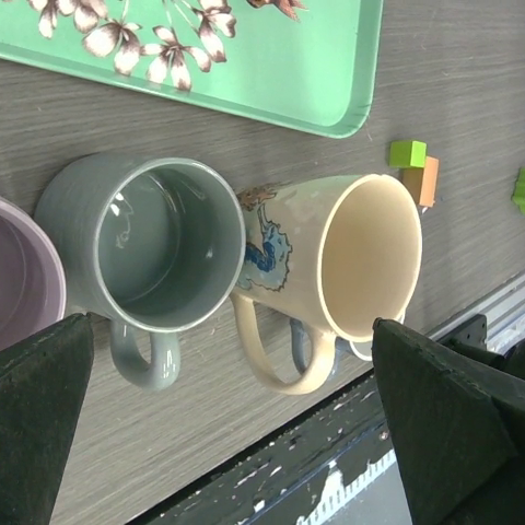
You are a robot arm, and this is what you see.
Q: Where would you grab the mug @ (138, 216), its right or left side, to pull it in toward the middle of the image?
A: Right
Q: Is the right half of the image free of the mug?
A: Yes
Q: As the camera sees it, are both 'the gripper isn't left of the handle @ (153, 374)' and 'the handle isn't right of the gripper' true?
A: Yes
